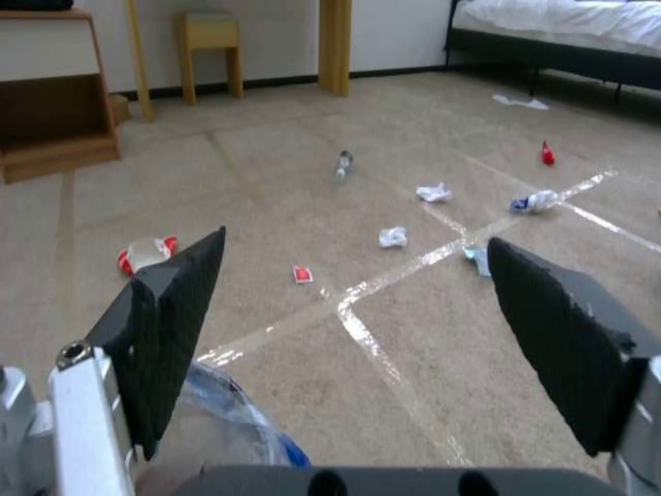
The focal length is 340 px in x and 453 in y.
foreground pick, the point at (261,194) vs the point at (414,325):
the point at (414,325)
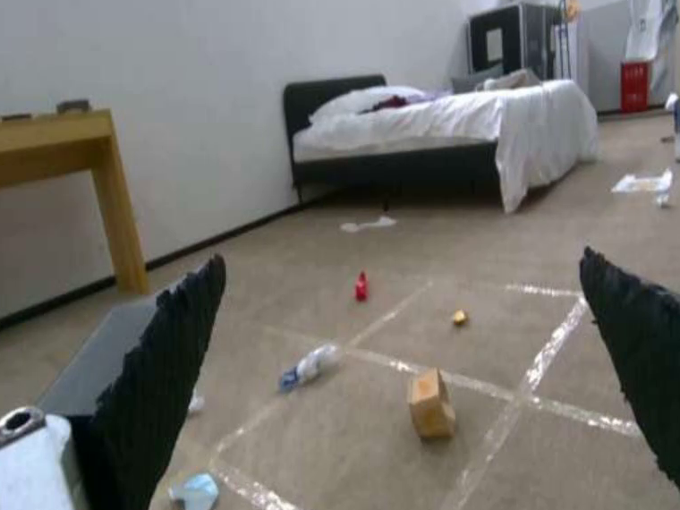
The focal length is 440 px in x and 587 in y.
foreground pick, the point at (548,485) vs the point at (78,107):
the point at (548,485)
